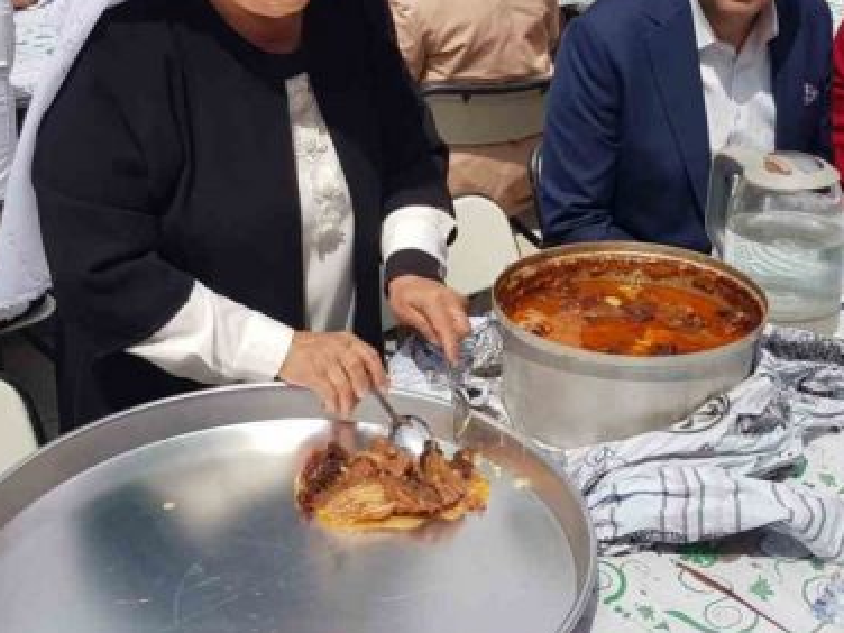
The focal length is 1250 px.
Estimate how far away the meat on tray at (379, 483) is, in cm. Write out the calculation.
Edges: (293, 483), (488, 483)
Physical span ≈ 22.8 cm
Span in the image = 488 - 293 = 195 px
Distance = focal length * physical span / span in the image = 1250 * 22.8 / 195 = 146.2 cm
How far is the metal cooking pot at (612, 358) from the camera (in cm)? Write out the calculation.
Edges: (494, 320), (767, 320)
Physical span ≈ 33.7 cm
Span in the image = 767 - 494 = 273 px
Distance = focal length * physical span / span in the image = 1250 * 33.7 / 273 = 154.3 cm
